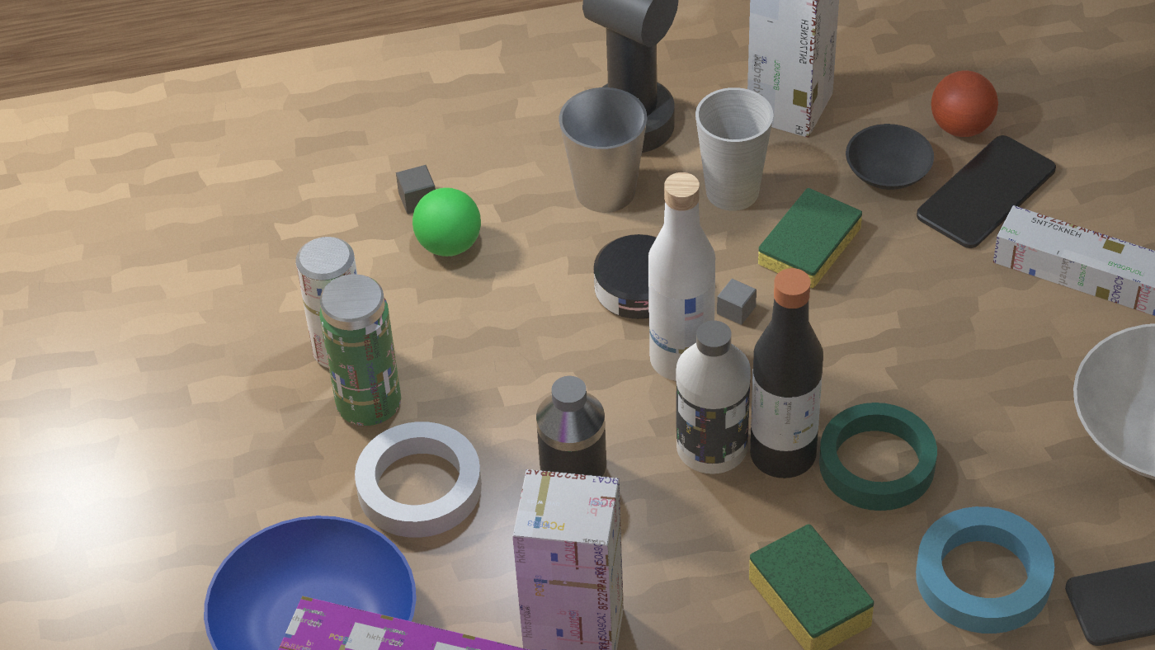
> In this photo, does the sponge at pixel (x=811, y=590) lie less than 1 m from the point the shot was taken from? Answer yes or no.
No.
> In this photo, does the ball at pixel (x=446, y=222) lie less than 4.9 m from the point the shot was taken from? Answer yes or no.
Yes.
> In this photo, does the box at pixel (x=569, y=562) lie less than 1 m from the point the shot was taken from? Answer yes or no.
No.
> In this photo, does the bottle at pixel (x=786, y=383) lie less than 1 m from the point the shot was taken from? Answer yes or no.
No.
